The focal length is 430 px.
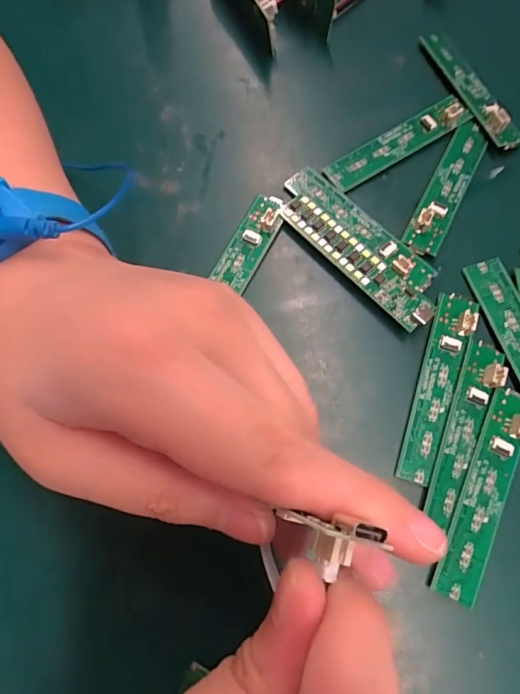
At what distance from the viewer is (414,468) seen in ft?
0.568

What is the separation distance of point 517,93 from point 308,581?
0.337 metres

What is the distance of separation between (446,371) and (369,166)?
0.109 metres

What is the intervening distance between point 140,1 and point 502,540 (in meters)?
0.348

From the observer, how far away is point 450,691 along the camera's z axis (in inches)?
5.99

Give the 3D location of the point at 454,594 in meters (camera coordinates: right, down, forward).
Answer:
(0.072, 0.092, 0.159)

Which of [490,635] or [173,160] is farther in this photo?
[173,160]

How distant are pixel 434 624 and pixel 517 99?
31.8 cm

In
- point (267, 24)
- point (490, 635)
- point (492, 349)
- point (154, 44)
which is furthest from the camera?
point (154, 44)

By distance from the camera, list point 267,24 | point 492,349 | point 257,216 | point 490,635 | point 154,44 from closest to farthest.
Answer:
point 490,635 < point 492,349 < point 257,216 < point 267,24 < point 154,44

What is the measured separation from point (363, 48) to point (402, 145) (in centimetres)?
7.2

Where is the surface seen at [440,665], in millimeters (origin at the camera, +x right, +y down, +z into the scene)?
(65, 114, 155)

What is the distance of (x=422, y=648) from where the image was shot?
156mm

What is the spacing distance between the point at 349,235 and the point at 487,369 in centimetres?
8.4

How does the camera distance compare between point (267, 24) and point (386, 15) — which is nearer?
point (267, 24)

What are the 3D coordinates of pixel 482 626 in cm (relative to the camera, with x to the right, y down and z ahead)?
(8.2, 10.3, 15.9)

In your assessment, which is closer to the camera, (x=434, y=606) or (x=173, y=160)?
(x=434, y=606)

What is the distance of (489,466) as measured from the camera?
0.560 ft

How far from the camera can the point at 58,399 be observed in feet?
0.307

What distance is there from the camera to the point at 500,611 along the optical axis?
160 mm

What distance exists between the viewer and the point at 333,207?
0.207 m

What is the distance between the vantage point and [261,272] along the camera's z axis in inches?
7.95

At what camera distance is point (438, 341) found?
0.187m
